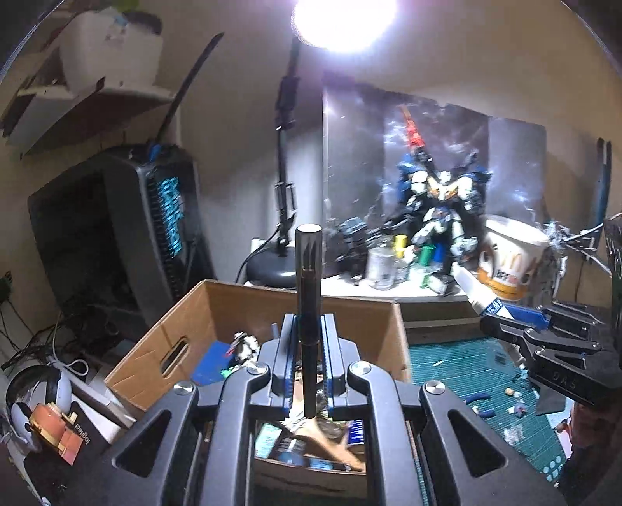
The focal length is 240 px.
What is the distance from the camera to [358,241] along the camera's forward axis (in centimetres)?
40.7

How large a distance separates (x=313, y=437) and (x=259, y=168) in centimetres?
50.8

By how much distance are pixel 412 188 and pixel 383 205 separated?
0.282ft

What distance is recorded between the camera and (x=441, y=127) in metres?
0.423

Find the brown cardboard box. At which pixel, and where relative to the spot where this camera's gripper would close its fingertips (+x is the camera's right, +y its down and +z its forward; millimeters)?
(218, 308), offset (-177, 55, 303)

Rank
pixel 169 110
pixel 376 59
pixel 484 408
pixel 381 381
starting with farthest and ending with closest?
1. pixel 376 59
2. pixel 484 408
3. pixel 169 110
4. pixel 381 381

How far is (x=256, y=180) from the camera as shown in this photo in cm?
50.4

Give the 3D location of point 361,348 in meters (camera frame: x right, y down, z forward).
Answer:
(0.092, 0.158, 0.408)

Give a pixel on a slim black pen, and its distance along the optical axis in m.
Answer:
[308, 311], 0.101 m

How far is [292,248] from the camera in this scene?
1.658ft

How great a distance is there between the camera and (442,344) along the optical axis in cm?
47.3

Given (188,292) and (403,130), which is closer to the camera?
(188,292)

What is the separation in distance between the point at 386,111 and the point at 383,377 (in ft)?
1.716

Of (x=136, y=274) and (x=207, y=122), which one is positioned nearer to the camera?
(x=136, y=274)

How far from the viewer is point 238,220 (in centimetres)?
54.2

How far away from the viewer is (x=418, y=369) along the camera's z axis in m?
0.414

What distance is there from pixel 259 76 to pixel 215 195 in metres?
0.292

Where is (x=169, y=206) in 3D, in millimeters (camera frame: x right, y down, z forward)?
(-226, -88, 331)

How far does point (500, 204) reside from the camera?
1.468ft
